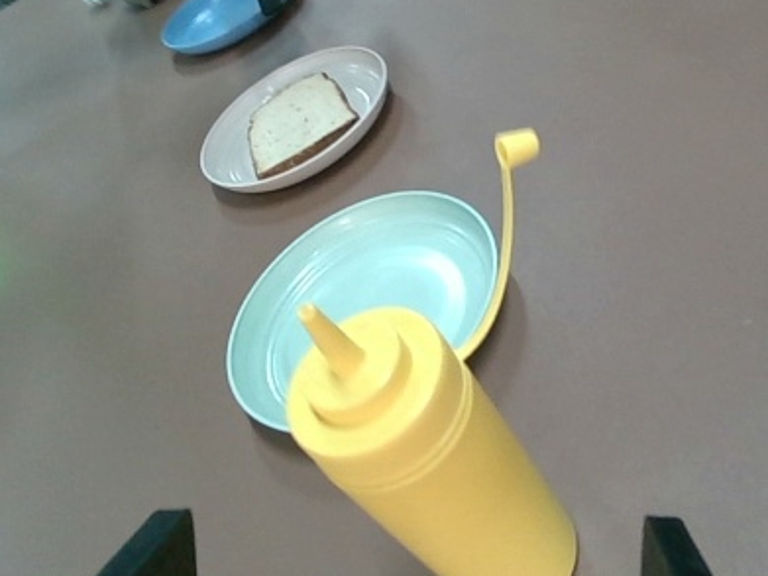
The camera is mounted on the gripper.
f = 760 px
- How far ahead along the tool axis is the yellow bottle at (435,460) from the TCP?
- approx. 83 mm
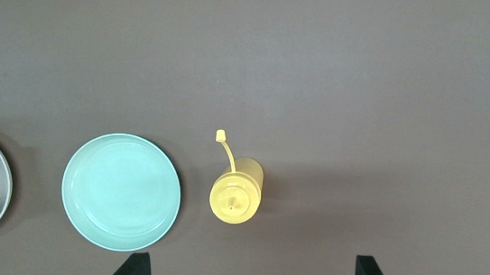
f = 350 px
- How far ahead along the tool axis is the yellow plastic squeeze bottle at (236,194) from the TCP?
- approx. 254 mm
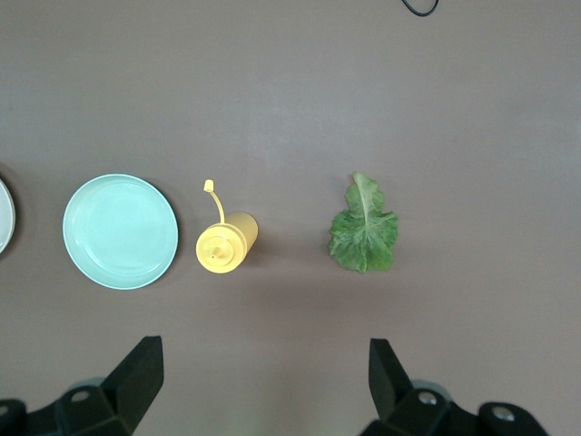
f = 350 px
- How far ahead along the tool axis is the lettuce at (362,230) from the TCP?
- approx. 425 mm
